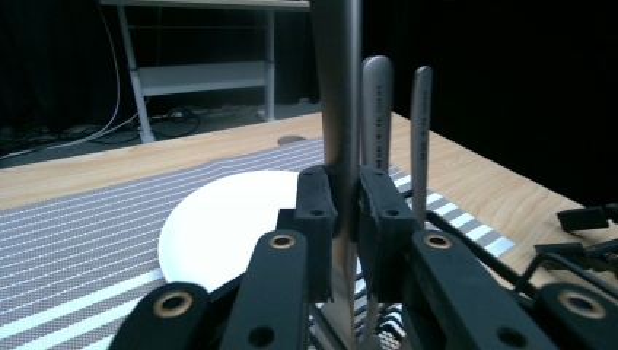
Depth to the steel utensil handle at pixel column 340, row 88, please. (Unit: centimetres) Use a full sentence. The range from the camera to the steel utensil handle at pixel column 340, row 88 is 8.5 centimetres.
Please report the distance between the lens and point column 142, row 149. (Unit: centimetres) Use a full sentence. The z-distance from the camera to point column 142, row 149 is 43.8 centimetres.
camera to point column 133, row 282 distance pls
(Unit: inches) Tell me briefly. Point column 133, row 282 is at a depth of 10.3 inches.
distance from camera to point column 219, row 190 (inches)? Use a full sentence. From where the picture was taken, point column 219, row 190 is about 13.8 inches away.
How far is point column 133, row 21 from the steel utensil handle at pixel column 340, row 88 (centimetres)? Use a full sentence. The straight-line distance between point column 133, row 21 and the steel utensil handle at pixel column 340, row 88 is 191.2 centimetres.
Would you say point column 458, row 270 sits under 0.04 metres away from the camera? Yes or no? no
